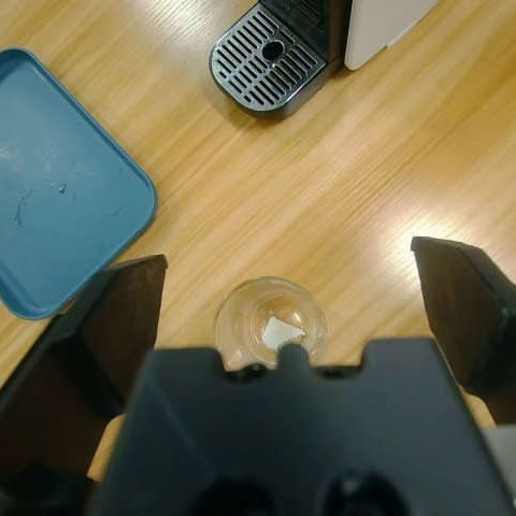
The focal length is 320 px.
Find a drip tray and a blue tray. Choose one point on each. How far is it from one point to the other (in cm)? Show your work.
Drip tray: pixel (262, 65), depth ≈ 26.2 cm
Blue tray: pixel (44, 199), depth ≈ 29.0 cm
Offset across the image ≈ 22.7 cm
Depth offset = 29.0 - 26.2 = 2.8 cm
Total distance = sqrt(offset across the image^2 + depth offset^2) = sqrt(22.7^2 + 2.8^2) = 22.9 cm
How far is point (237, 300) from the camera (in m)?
0.272
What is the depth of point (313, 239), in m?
0.275
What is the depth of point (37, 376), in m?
0.066
